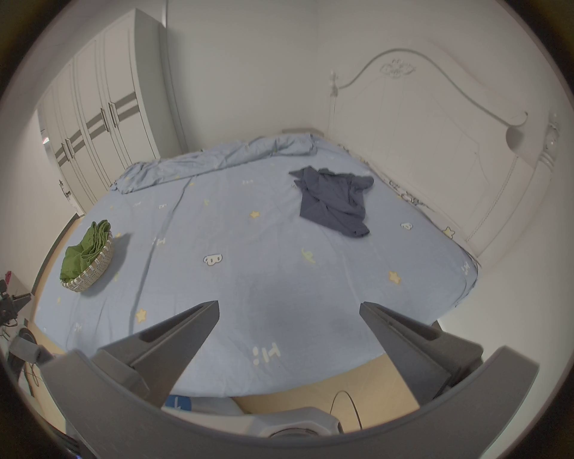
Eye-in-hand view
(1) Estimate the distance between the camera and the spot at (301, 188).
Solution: 0.601 m
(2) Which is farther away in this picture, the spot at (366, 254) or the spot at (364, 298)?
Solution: the spot at (366, 254)
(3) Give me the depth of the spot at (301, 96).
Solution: 1.386 m
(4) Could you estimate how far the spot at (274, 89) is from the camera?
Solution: 1.289 m
